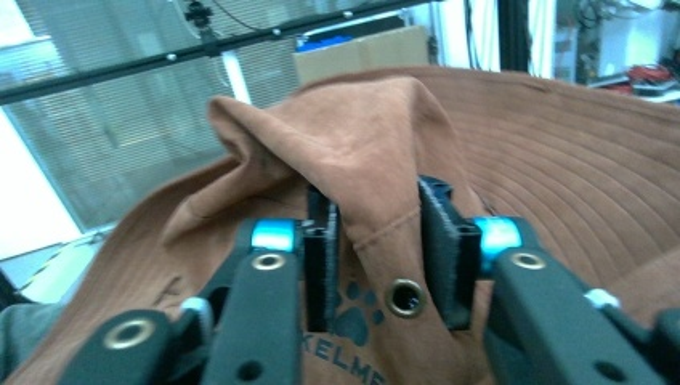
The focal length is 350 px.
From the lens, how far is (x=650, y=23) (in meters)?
2.345

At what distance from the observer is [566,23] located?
2.568m

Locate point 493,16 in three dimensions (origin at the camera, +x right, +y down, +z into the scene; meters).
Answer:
(0.568, -0.649, 1.282)

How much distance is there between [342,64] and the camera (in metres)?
1.782

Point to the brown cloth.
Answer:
[369,161]

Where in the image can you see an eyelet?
[404, 295]

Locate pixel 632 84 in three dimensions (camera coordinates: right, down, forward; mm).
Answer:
(1963, -723, 2319)

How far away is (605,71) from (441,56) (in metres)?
1.512

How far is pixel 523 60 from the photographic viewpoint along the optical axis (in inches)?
51.36

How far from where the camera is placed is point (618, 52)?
2.398 m

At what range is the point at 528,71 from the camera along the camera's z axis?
131.2 centimetres

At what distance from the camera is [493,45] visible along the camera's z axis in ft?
4.356

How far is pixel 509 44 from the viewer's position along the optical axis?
1285mm
